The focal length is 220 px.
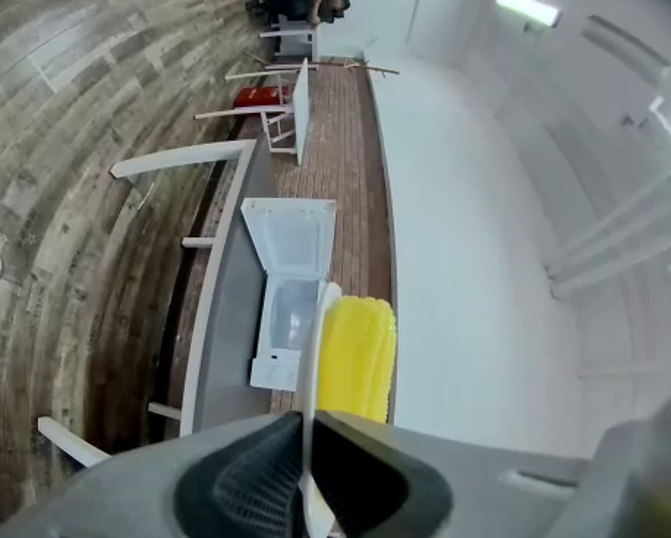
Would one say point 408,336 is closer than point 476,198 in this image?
Yes

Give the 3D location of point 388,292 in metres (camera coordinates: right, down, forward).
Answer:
(0.338, 0.143, 1.382)

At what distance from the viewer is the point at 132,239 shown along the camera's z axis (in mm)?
883

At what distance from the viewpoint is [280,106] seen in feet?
4.558

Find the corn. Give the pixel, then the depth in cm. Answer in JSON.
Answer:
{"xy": [362, 355], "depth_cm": 13.1}

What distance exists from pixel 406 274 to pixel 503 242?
897mm

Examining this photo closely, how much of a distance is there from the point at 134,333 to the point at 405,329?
1.488 m

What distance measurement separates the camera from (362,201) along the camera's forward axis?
1669 millimetres

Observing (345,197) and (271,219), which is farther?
(345,197)

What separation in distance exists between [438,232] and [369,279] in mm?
575

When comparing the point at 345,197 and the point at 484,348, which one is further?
the point at 345,197

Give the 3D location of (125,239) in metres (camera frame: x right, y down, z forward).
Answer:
(-1.031, -0.193, 0.830)

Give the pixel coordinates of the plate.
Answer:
[312,374]

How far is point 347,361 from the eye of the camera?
12.8 cm

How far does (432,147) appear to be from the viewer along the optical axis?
6.103 ft

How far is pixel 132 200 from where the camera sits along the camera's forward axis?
34.02 inches

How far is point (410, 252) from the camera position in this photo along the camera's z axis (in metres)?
1.370

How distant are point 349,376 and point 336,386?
0.011 meters

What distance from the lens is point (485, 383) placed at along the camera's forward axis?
1072 millimetres
